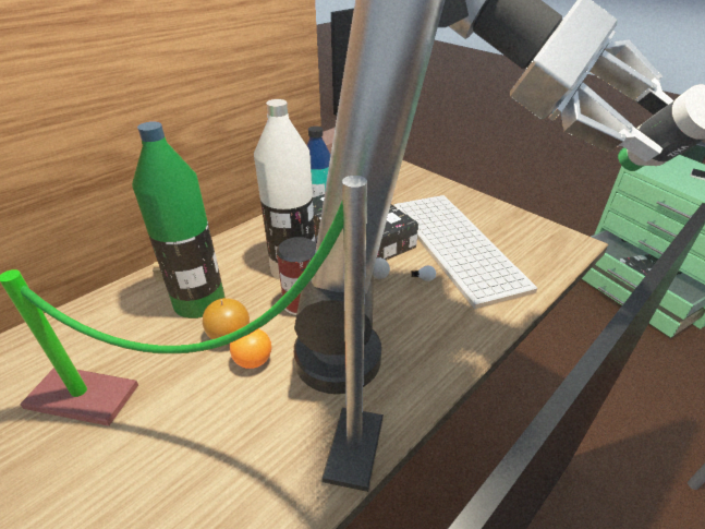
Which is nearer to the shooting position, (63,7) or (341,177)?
(341,177)

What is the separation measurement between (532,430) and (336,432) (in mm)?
252

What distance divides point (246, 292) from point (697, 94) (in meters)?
0.688

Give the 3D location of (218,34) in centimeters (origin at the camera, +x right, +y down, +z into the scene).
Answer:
(-31.2, -53.6, 112.5)

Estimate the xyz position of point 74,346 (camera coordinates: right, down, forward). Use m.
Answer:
(-0.434, 0.129, 0.740)

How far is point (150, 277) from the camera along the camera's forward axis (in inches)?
34.45

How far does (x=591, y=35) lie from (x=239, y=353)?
22.50 inches

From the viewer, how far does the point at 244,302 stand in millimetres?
819

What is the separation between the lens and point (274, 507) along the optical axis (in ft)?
1.756

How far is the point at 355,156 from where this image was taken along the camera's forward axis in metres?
0.471

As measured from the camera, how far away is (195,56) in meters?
1.108

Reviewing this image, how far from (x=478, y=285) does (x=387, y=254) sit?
186 millimetres

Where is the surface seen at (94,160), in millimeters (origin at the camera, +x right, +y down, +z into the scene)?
(-562, -224, 1046)

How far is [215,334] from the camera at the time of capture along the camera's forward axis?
707 mm

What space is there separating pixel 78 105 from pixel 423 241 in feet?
2.472

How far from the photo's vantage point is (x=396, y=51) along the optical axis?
0.409m

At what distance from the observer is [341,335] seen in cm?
60.1

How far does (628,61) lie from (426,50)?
0.240 metres

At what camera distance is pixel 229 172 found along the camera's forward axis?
4.294 feet
